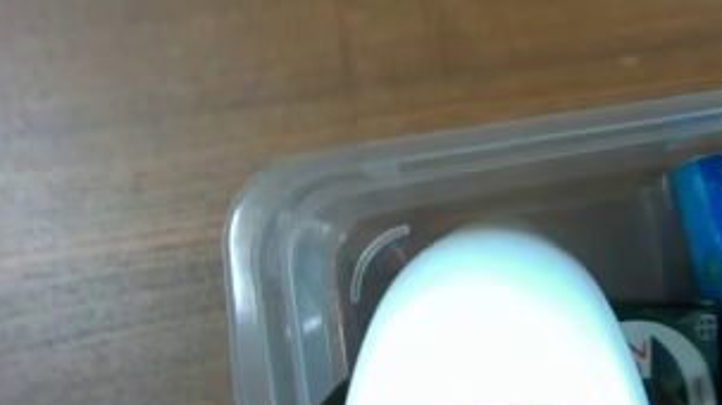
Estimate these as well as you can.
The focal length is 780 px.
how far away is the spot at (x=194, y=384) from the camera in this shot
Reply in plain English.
27.5 centimetres.

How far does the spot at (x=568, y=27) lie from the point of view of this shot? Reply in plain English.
27.4 centimetres.

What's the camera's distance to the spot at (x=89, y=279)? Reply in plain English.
Roughly 28.0 centimetres.

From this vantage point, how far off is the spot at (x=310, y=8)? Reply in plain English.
28.2 centimetres, roughly.

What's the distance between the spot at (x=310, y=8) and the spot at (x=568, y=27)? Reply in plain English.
My estimate is 9.4 centimetres.

